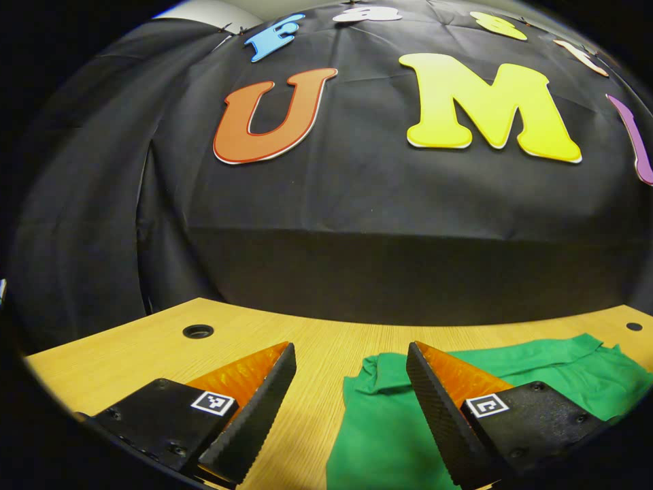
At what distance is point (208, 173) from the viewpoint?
1.281 ft

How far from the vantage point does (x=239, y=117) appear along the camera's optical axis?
1.220 feet

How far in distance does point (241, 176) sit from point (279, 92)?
0.229m

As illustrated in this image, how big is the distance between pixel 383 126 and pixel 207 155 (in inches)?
14.53

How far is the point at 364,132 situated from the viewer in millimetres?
300

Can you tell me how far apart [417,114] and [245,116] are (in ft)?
1.124

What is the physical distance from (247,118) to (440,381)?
1.739 ft

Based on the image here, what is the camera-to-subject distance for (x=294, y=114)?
333mm

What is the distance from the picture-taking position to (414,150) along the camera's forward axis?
28.1 cm

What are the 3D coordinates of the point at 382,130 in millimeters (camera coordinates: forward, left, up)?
(293, -82, 207)

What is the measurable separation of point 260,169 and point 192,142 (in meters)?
0.259

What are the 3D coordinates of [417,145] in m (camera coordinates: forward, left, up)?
(0.279, -0.132, 0.173)

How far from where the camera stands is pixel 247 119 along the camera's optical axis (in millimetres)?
368

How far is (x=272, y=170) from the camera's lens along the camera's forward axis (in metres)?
0.350

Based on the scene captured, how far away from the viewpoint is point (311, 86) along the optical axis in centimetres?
32.8

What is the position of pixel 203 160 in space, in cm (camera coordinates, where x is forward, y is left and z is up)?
(39.6, 28.0, 21.0)

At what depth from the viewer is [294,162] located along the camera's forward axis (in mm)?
339
